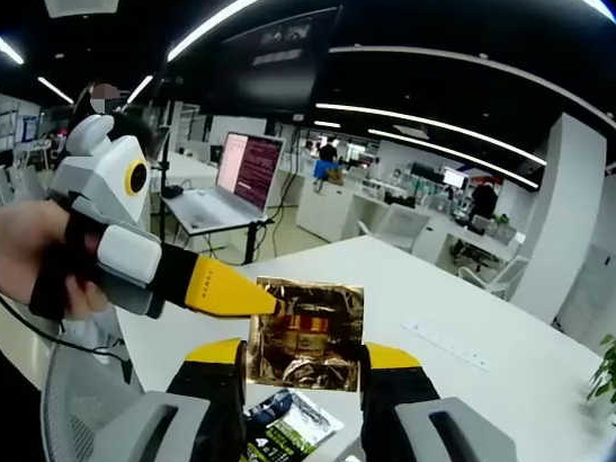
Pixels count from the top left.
Estimate the distance between the camera and point 326,293.
A) 0.21 m
B) 0.13 m
C) 0.08 m
D) 0.05 m
B) 0.13 m

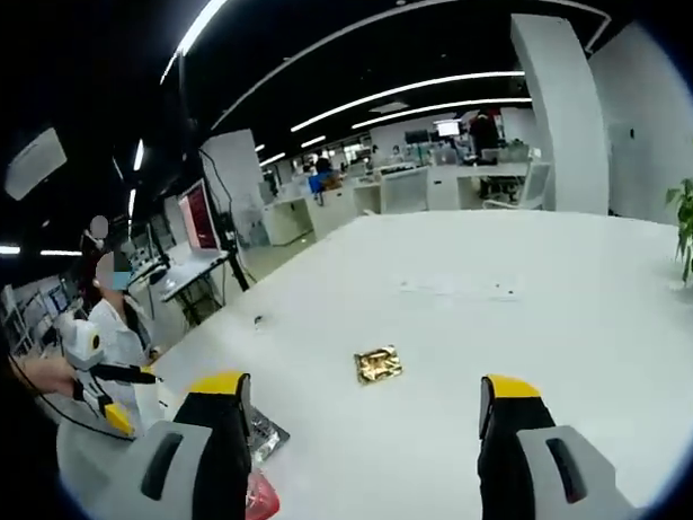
Estimate the distance between the camera and point 193,208.
A) 0.70 m
B) 0.36 m
A) 0.70 m

